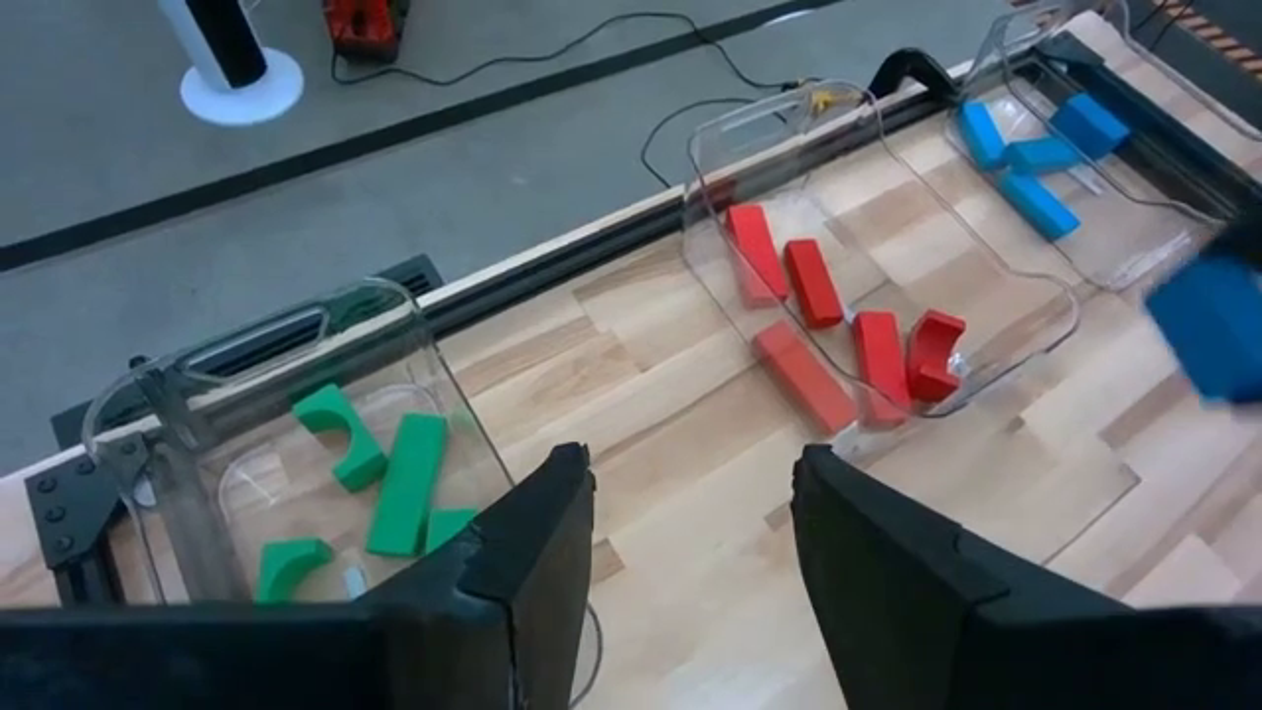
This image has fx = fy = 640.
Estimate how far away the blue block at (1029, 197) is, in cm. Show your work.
True size ≈ 7.6 cm
Endpoints: (1005, 173), (1065, 233)
Apparent size = sqrt((1065 - 1005)^2 + (233 - 173)^2) = 85 px
Distance from the camera = focal length * true size / apparent size = 640 * 7.6 / 85 = 57.2 cm
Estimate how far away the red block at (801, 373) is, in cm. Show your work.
True size ≈ 8.9 cm
Endpoints: (765, 330), (844, 426)
Apparent size = sqrt((844 - 765)^2 + (426 - 330)^2) = 124 px
Distance from the camera = focal length * true size / apparent size = 640 * 8.9 / 124 = 45.9 cm
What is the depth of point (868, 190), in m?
0.58
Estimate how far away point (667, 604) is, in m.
0.40
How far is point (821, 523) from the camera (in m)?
0.09
